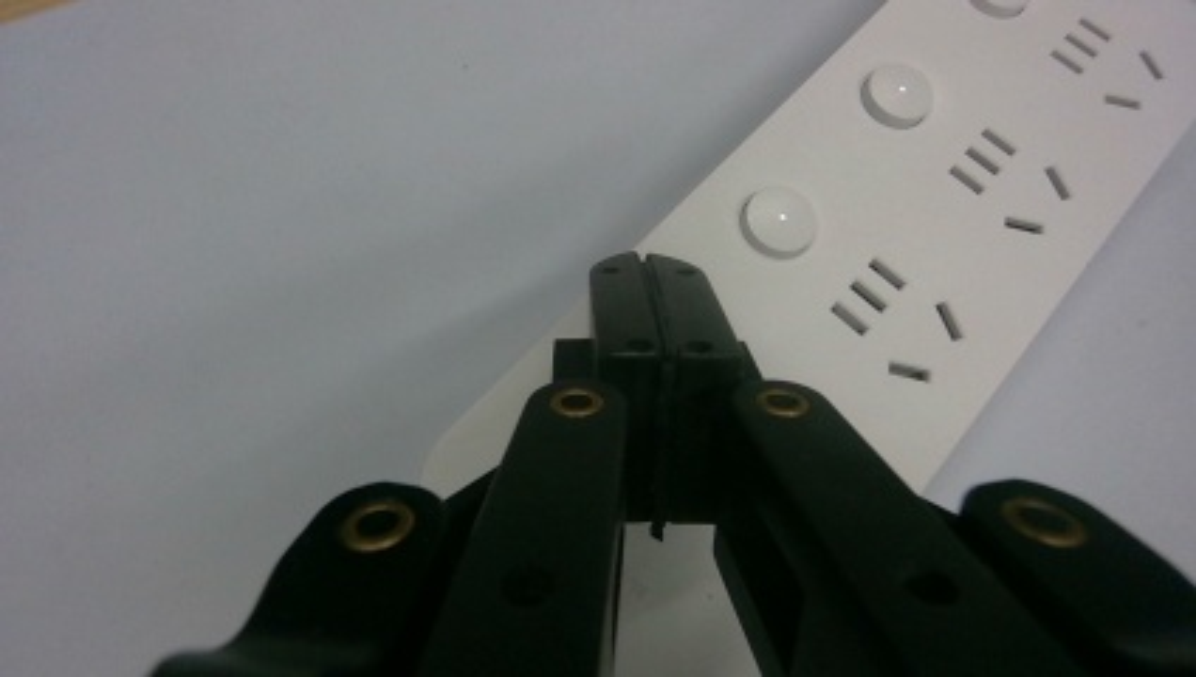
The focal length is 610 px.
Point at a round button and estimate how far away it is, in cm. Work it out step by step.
Position in the image: (898, 97)
Endpoints: (861, 97), (932, 97)
Size in pixels = 932 - 861 = 71 px
Real size ~ 1.5 cm
Distance from the camera = focal length * real size / size in pixels = 610 * 1.5 / 71 = 12.9 cm
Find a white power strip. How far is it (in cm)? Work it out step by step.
Position in the image: (895, 229)
Endpoints: (821, 68), (1081, 267)
Size in pixels = sqrt((1081 - 821)**2 + (267 - 68)**2) = 327 px
Real size ~ 6.6 cm
Distance from the camera = focal length * real size / size in pixels = 610 * 6.6 / 327 = 12.3 cm
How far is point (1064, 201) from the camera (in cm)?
12.5
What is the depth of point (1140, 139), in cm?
13.1
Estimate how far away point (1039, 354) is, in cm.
14.8
